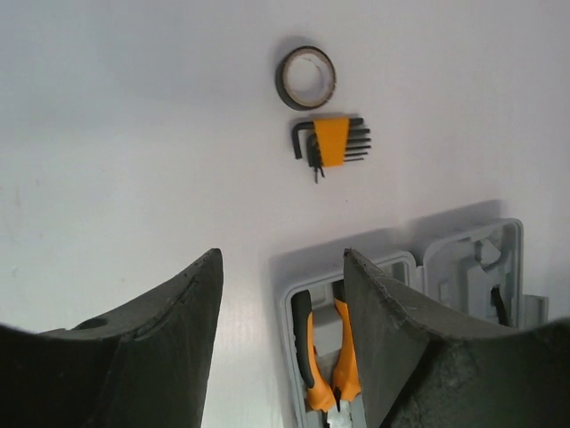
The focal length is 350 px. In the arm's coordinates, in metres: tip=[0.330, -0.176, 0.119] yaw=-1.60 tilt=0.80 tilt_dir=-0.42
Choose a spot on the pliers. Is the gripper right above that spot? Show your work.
Pliers: pixel (333, 400)
Spot straight below the gripper: (229, 219)
Error right in the image ≈ 0.079 m
Error up in the image ≈ -0.156 m
Image right, in the arm's axes = (cos(yaw), sin(yaw)) = (cos(-1.60), sin(-1.60)) = (-0.029, -1.000)
Image up, in the arm's axes = (-sin(yaw), cos(yaw)) = (1.000, -0.029)
Move = error right × image right + error up × image up = 0.079 × (-0.029, -1.000) + (-0.156) × (1.000, -0.029) = (-0.158, -0.074) m
Goal = tip + move = (0.330, -0.176) + (-0.158, -0.074) = (0.172, -0.250) m
Length of the move = √((-0.158)² + (-0.074)²) = 0.174 m
Lined up (within 0.02 m)? 0.174 ≥ 0.02, so no
